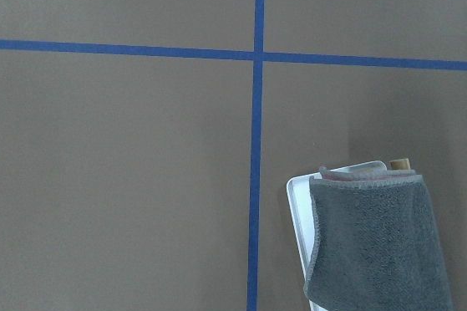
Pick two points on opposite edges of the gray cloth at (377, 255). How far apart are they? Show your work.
Physical size ≈ 9.8 cm
Endpoints: (311, 257), (441, 254)
Size in the image = √((441 − 311)² + (257 − 254)²) = 130 px
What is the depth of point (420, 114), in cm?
41.5
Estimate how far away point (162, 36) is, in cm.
40.6
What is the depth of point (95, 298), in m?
0.376
